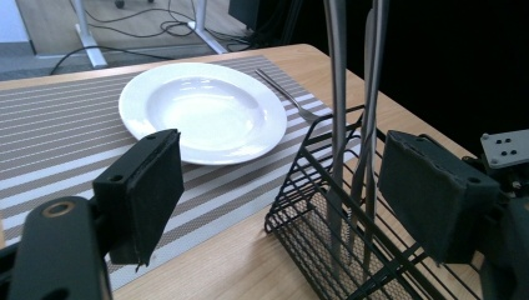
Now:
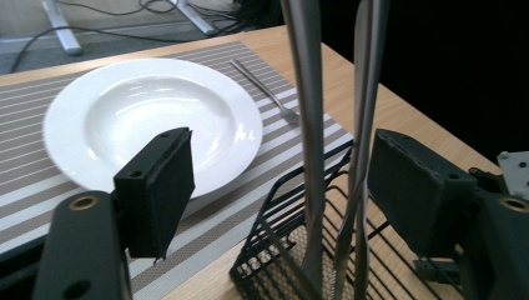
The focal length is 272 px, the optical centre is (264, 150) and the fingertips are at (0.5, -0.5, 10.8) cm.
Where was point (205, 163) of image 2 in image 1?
[239, 143]
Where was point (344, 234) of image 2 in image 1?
[356, 182]
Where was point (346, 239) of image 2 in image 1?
[357, 188]
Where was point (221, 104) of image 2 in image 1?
[251, 100]
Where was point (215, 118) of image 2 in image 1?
[245, 111]
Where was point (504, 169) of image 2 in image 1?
[485, 147]
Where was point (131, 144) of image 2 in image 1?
[180, 127]
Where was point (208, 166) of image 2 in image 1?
[243, 145]
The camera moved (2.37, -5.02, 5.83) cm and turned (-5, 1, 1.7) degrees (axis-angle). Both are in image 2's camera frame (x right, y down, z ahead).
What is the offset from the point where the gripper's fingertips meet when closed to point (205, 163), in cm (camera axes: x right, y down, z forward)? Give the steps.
Match in image 1: (239, 143)
Lens distortion: small
With the camera's turn undone = (239, 143) rotated by (5, -1, -1.7) degrees = (233, 120)
Shift in y = 120 − 163 = -43 px
Pixels from centre = 120 − 150 = -30 px
Depth = (focal length × move down − pixels from centre × move ahead) ÷ shift = (272 × (-5.02) − (-30) × 5.83) ÷ (-43) = (-1365.44 − (-174.9)) ÷ (-43) = -1190.54 ÷ (-43) = 27.7 cm
Right of the camera = (x − centre x) × depth ÷ focal length = (205 − 264) × 27.7 ÷ 272 = -6.0 cm
Down from the camera = (y − centre y) × depth ÷ focal length = (163 − 150) × 27.7 ÷ 272 = 1.3 cm
Offset = (right, down, depth) − fingertips = (-6.0, 1.3, 27.7) − (0.5, -0.5, 10.8) = (-6.5, 1.8, 16.9) cm
Is that point where the fingertips would close? no
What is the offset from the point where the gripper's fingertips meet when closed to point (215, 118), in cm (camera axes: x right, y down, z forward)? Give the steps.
Match in image 1: (245, 111)
Lens distortion: small
With the camera's turn undone = (245, 111) rotated by (5, -1, -1.7) degrees = (238, 87)
Shift in y = 87 − 118 = -31 px
Pixels from centre = 87 − 150 = -63 px
Depth = (focal length × move down − pixels from centre × move ahead) ÷ shift = (272 × (-5.02) − (-63) × 5.83) ÷ (-31) = (-1365.44 − (-367.29)) ÷ (-31) = -998.15 ÷ (-31) = 32.2 cm
Right of the camera = (x − centre x) × depth ÷ focal length = (215 − 264) × 32.2 ÷ 272 = -5.8 cm
Down from the camera = (y − centre y) × depth ÷ focal length = (118 − 150) × 32.2 ÷ 272 = -3.8 cm
Offset = (right, down, depth) − fingertips = (-5.8, -3.8, 32.2) − (0.5, -0.5, 10.8) = (-6.3, -3.3, 21.4) cm
Is that point where the fingertips would close? no
